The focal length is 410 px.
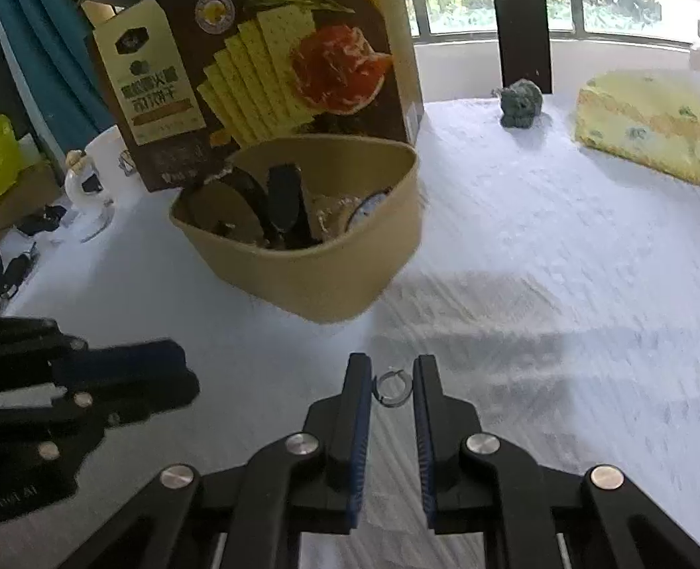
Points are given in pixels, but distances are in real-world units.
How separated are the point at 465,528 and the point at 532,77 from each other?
55.9 cm

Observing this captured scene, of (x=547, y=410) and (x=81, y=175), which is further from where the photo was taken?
(x=81, y=175)

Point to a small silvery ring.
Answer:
[394,388]

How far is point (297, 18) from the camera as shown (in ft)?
0.90

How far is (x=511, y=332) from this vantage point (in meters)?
0.18

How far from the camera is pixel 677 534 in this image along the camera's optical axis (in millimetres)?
42

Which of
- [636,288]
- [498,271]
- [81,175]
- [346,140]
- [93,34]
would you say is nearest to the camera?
[636,288]

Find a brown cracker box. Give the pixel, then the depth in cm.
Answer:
[277, 59], 30.4 cm

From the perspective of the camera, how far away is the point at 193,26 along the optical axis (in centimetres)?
29.0

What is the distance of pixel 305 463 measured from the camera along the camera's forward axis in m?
0.08

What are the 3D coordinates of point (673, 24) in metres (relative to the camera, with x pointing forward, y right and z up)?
(1.190, 1.554, 1.255)

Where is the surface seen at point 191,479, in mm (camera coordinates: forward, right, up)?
(69, -32, -38)

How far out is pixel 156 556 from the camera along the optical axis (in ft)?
0.16

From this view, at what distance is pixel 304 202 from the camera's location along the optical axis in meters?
0.21

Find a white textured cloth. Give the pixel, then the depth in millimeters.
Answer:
(615,346), 158 millimeters

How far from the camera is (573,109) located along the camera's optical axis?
1.123ft

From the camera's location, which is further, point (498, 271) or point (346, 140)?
point (346, 140)

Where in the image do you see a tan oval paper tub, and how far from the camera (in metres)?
[317, 271], 0.195 metres

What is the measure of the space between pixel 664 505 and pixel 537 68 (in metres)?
0.53

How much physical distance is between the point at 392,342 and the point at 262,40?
0.27m

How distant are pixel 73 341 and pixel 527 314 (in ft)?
0.69
